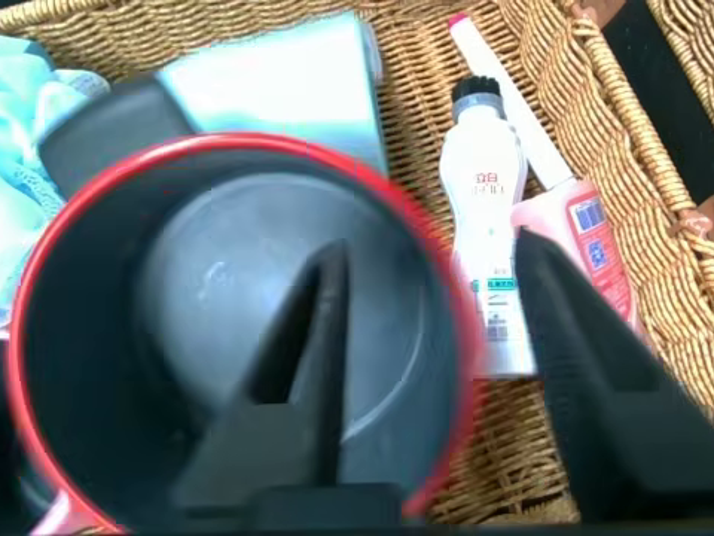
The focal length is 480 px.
what is distance of the spot at (x=515, y=51) to the camera
Use millimetres. 263
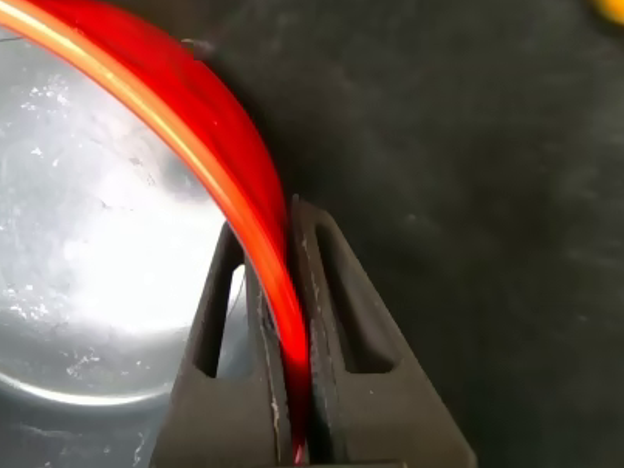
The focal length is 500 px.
what is distance of the spot at (x=45, y=178) to the camera
Use millimetres. 127
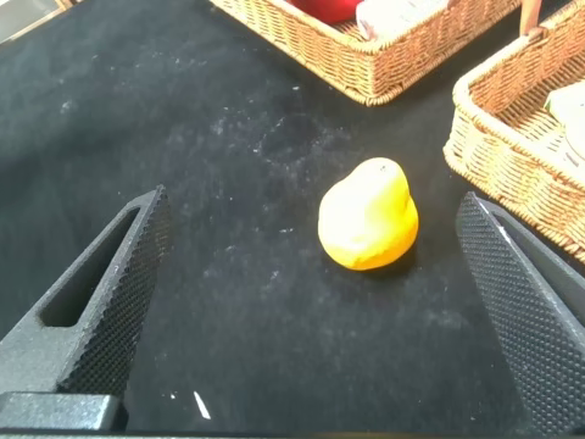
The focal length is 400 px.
what is distance of the spot at (x=492, y=35) to the camera
Use millimetres. 415
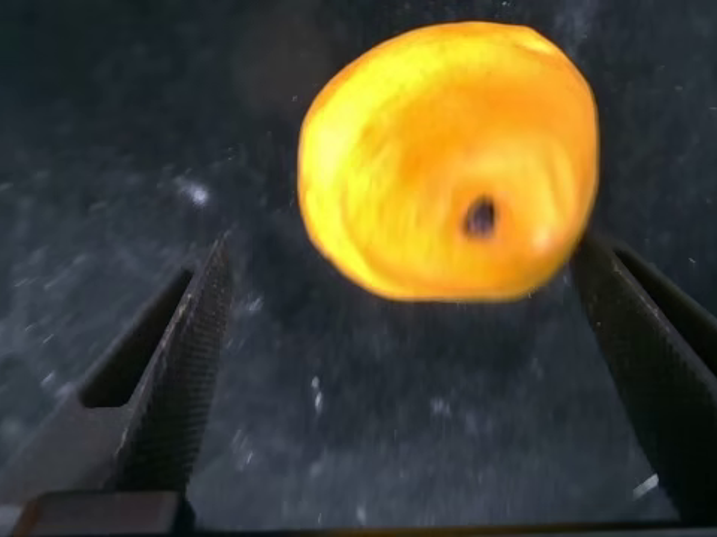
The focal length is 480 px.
what is distance of the spot at (x=711, y=208) to the camera
Use millimetres. 168
